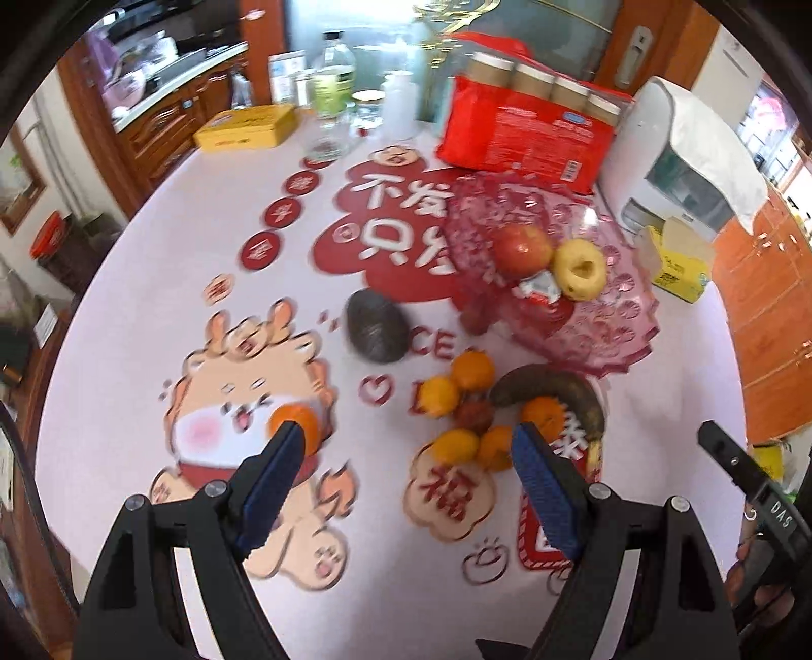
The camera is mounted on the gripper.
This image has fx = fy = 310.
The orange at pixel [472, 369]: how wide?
The true width of the orange at pixel [472, 369] is 0.038 metres.
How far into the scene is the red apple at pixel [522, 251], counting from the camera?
The camera sees the red apple at pixel [522, 251] at a depth of 0.298 metres.
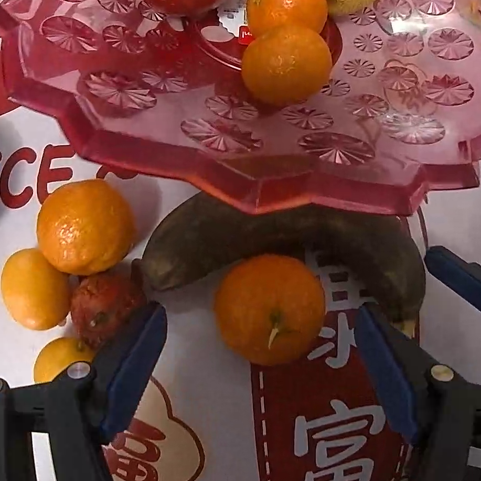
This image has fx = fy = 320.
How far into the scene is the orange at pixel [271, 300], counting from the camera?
The camera sees the orange at pixel [271, 300] at a depth of 0.111 metres.
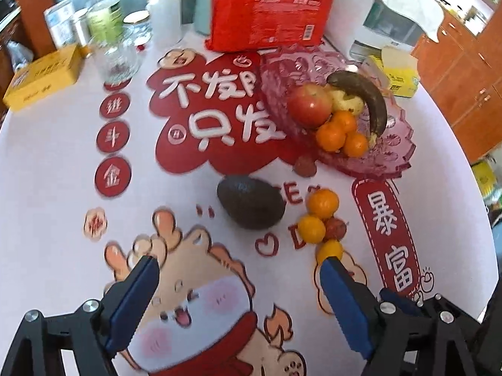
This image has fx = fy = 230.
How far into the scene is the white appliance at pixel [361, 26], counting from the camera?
The camera sees the white appliance at pixel [361, 26] at a depth of 0.348 metres.
